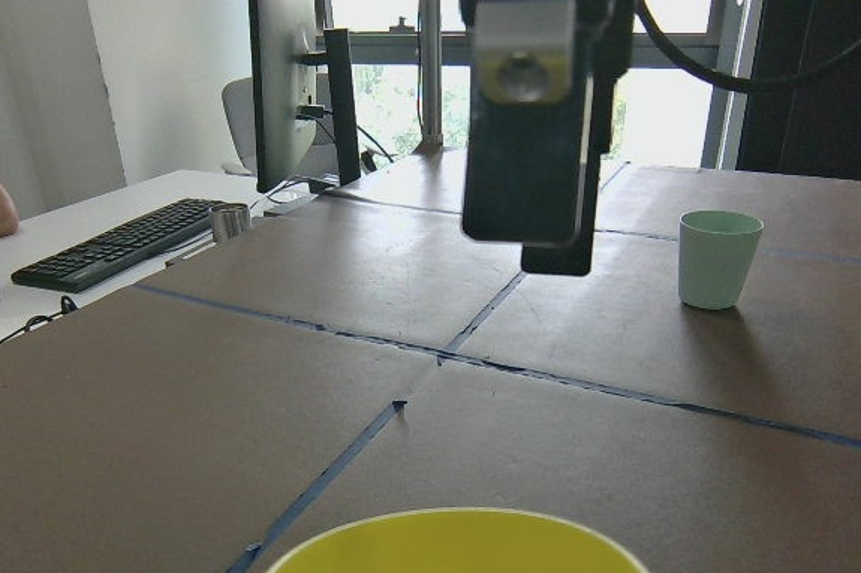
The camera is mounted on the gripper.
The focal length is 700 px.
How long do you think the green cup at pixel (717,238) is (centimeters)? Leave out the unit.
10.1
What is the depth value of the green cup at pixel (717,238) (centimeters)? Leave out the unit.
64.6
